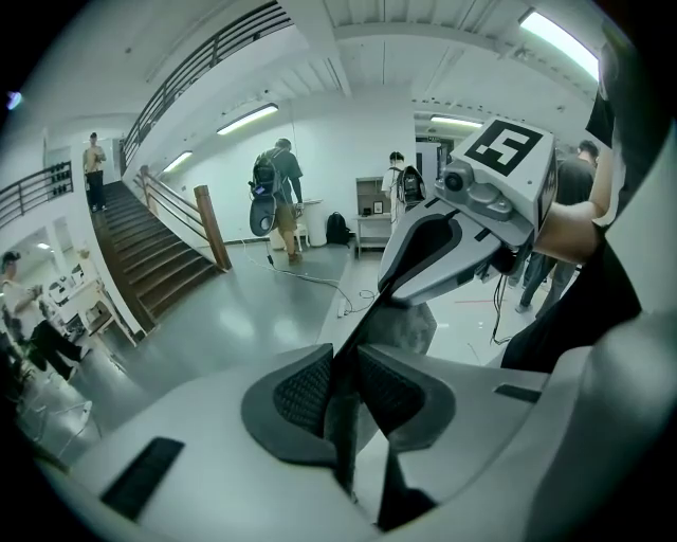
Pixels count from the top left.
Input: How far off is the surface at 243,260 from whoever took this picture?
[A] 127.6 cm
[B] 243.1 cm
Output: [B] 243.1 cm
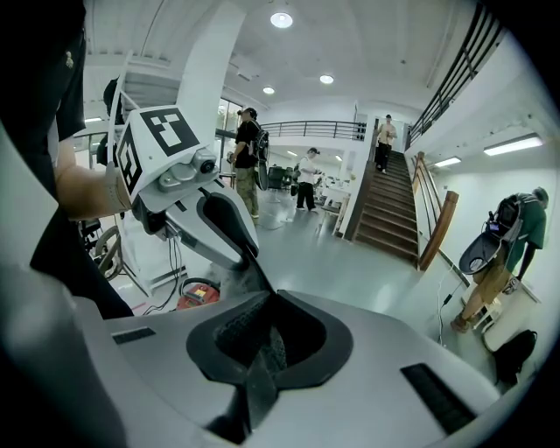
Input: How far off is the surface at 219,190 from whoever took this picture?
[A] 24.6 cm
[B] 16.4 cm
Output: [B] 16.4 cm
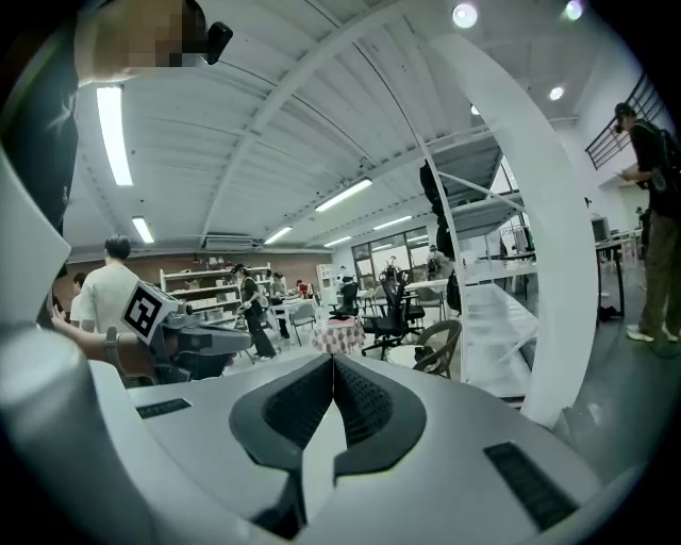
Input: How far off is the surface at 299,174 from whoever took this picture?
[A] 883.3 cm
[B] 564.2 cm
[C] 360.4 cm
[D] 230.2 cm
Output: [D] 230.2 cm
